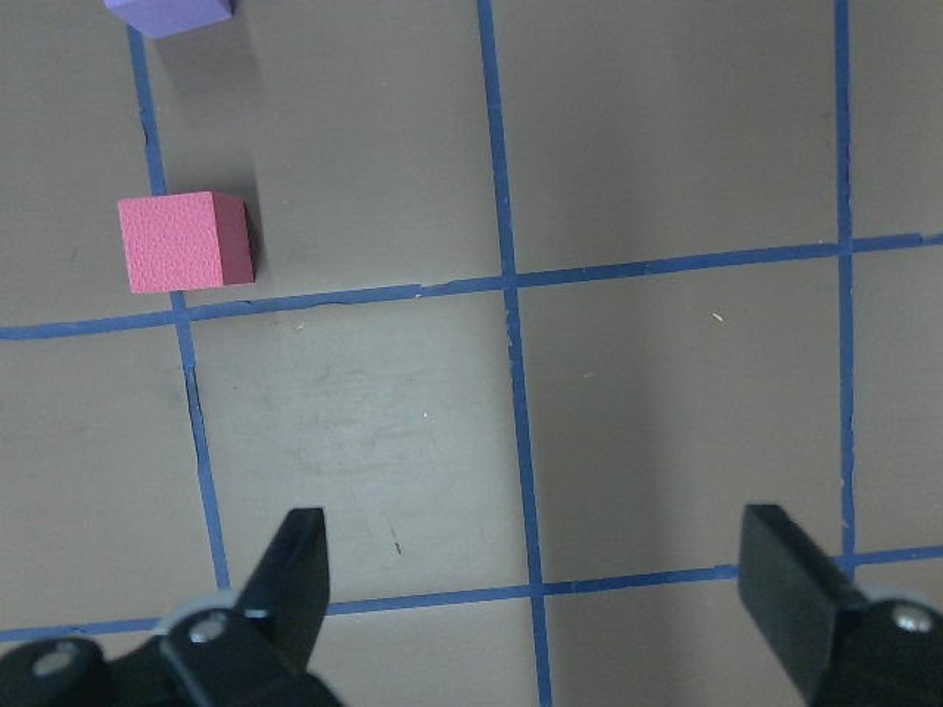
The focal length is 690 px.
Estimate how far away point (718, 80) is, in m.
0.472
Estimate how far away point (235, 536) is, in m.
0.527
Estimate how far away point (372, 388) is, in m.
0.508
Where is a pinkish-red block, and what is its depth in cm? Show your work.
Position in the image: (184, 239)
Edges: (124, 247), (247, 235)
Size in the image = sqrt((247 - 124)^2 + (247 - 235)^2) = 124 px
Physical size ≈ 7.8 cm
Depth = focal length * physical size / size in the image = 690 * 7.8 / 124 = 43.4 cm
